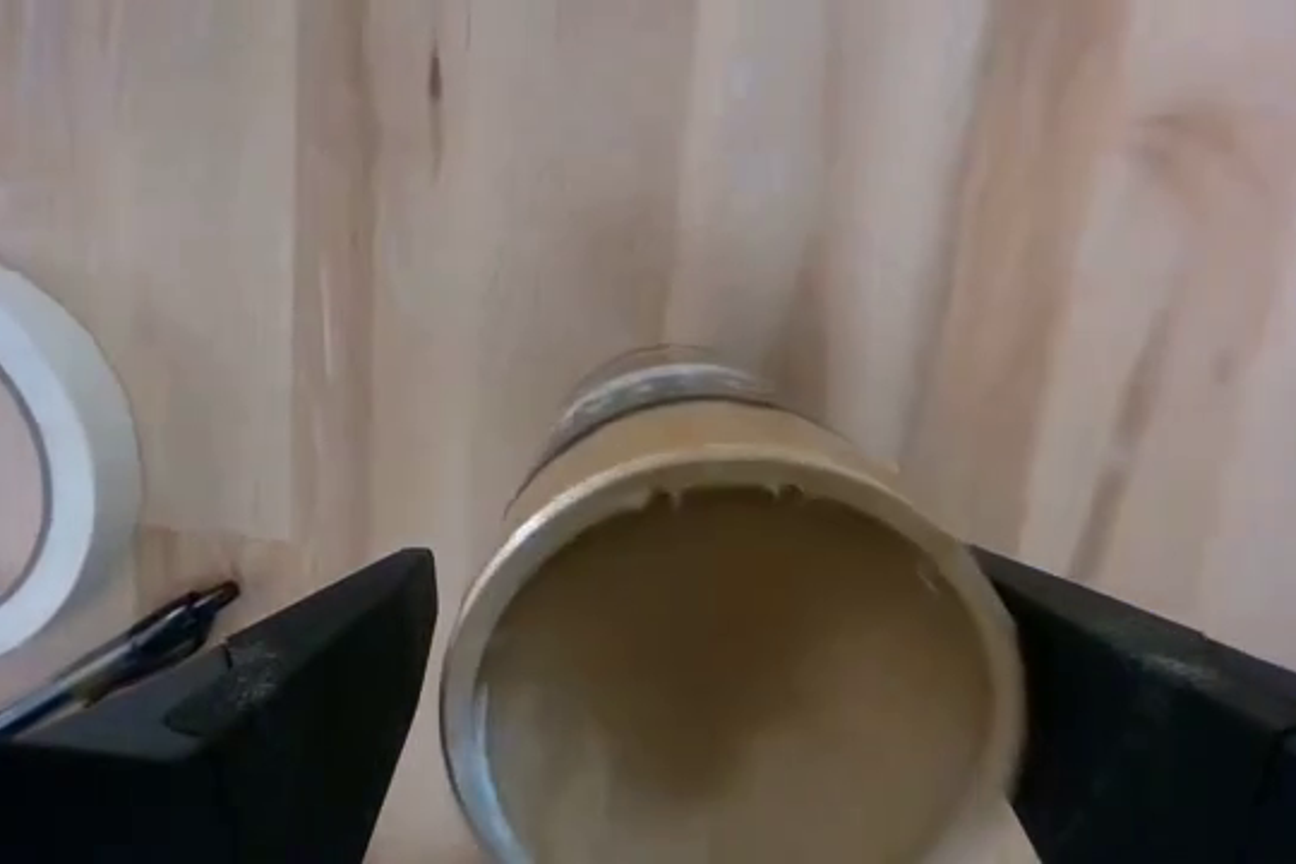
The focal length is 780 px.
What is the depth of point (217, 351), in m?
0.184
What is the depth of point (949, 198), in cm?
17.1
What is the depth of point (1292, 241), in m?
0.170
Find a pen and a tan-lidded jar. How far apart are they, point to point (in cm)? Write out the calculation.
Pen: at (111, 661), depth ~ 19.6 cm
Tan-lidded jar: at (726, 627), depth ~ 8.0 cm
Difference across the image ~ 14.2 cm
Depth difference = 19.6 - 8.0 = 11.6 cm
Straight-line distance = sqrt(difference across the image**2 + depth difference**2) = sqrt(14.2**2 + 11.6**2) = 18.3 cm
